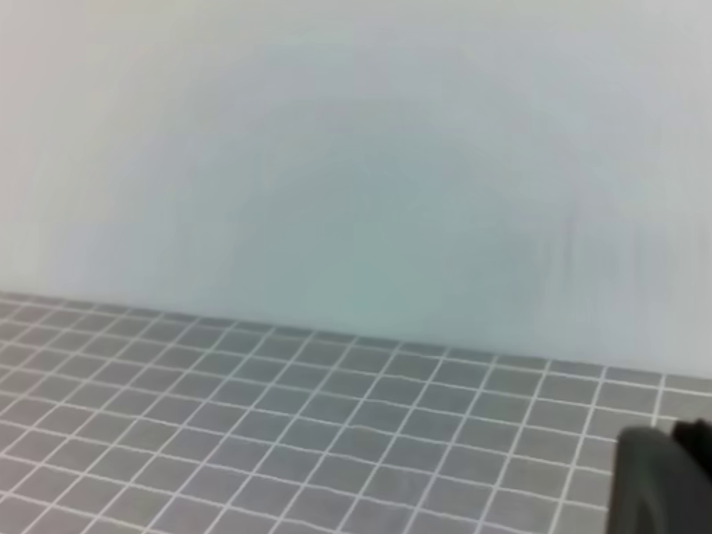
Q: So how far away from us is the spot at 50,22 in this picture? Use millimeters. Just the number.
A: 816
Q: Compute the depth of the spot at 47,444 in camera coordinates. Use millimeters. Just the number.
A: 724
Q: Give me the depth of the spot at 200,281. Use millimeters. Just the number.
A: 887
Q: Depth reading at the spot at 78,145? Use millimeters. Just the number.
A: 869
Q: So is the spot at 387,395 further from the camera than 2000 mm, would you say?
A: No
Q: Measure how far the spot at 50,22 and the spot at 78,145 are from each other. Use millimeters. Just the number.
A: 119
Q: how far between the spot at 273,341 and the spot at 356,106
Use millimeters. Just the number.
A: 252
Q: Is the gap between the camera and the spot at 273,341 smaller than 2000 mm?
A: Yes
